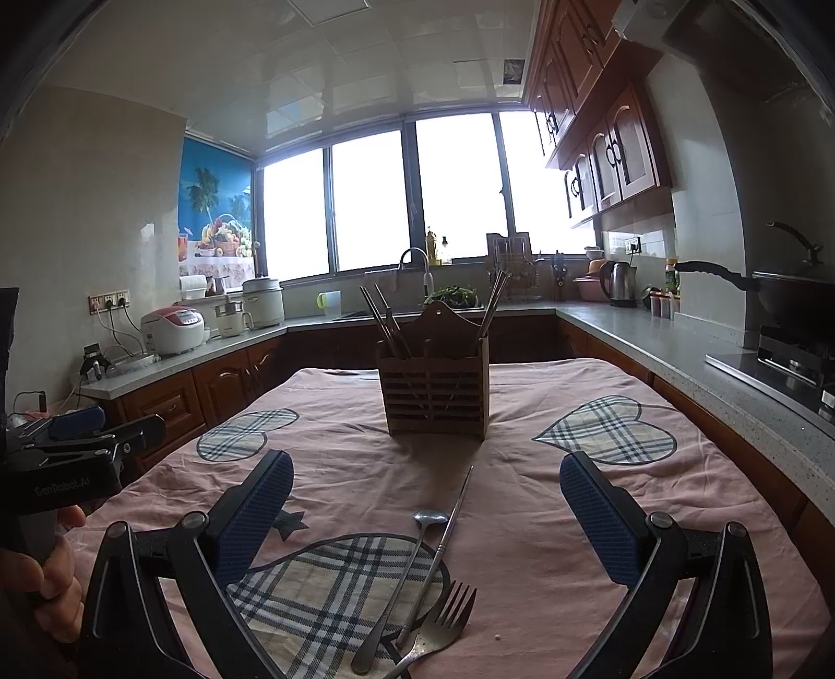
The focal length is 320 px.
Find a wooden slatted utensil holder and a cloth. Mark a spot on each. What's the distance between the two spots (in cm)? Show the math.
Wooden slatted utensil holder: at (436, 392), depth ~ 42.8 cm
Cloth: at (546, 593), depth ~ 17.3 cm
Gap across the image ~ 14.2 cm
Depth gap = 42.8 - 17.3 = 25.5 cm
Total distance = sqrt(gap across the image**2 + depth gap**2) = sqrt(14.2**2 + 25.5**2) = 29.2 cm
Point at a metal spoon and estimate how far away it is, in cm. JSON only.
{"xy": [427, 517], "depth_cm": 27.6}
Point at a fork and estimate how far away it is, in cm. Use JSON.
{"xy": [444, 621], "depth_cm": 16.3}
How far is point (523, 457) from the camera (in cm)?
36.5
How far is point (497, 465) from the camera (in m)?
0.357
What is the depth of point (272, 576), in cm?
20.1
